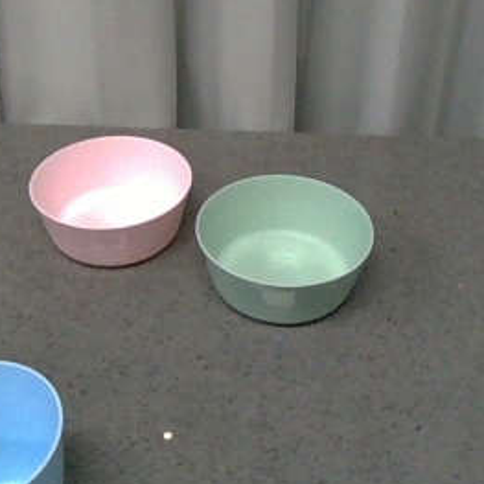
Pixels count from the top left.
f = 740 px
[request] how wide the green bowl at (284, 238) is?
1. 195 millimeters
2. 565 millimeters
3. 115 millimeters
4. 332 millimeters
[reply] 3.
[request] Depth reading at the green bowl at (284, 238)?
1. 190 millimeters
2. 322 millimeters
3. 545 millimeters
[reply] 3.
